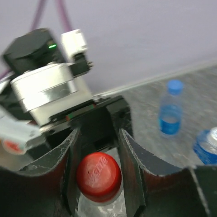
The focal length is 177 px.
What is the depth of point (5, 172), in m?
0.038
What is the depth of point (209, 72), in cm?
67.7
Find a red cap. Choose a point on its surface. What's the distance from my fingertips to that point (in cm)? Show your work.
Where the fingertips would meet: pixel (100, 133), depth ≈ 14.9 cm
Red cap: pixel (98, 176), depth ≈ 11.2 cm
Forward = object depth - fingertip depth = 11.2 - 14.9 = -3.7 cm
Right of the fingertips ≈ -0.1 cm
Down from the fingertips ≈ 2.3 cm
Total distance = sqrt(forward^2 + right^2 + down^2) = sqrt((-3.7)^2 + (-0.1)^2 + 2.3^2) = 4.4 cm
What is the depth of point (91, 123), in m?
0.187
